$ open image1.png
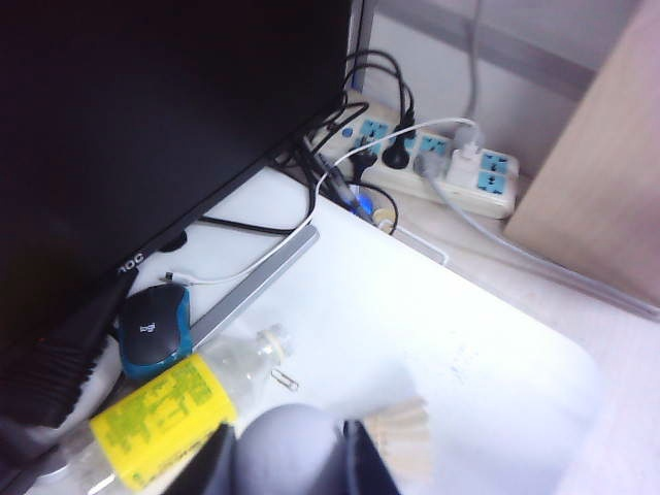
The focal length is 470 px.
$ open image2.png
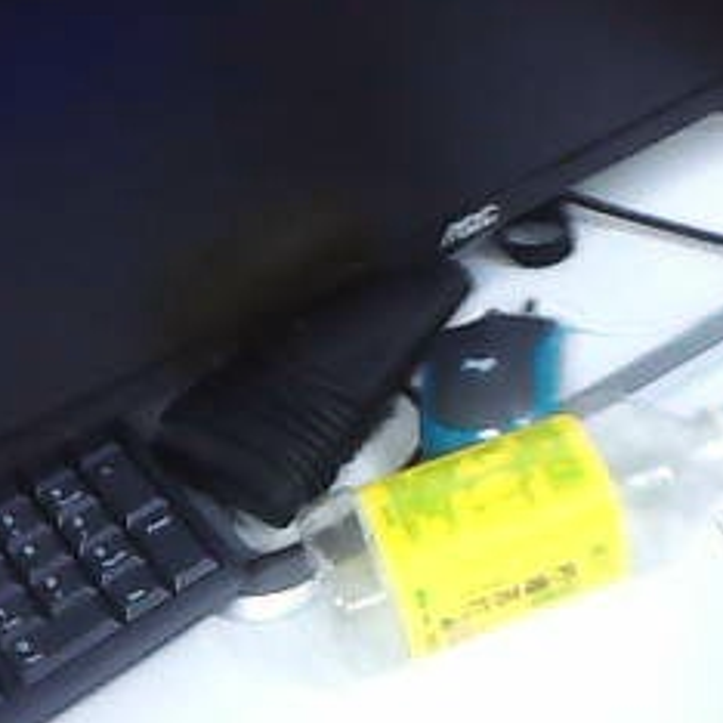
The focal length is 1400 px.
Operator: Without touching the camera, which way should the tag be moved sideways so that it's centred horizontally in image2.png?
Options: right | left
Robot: left
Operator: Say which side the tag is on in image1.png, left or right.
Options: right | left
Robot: left
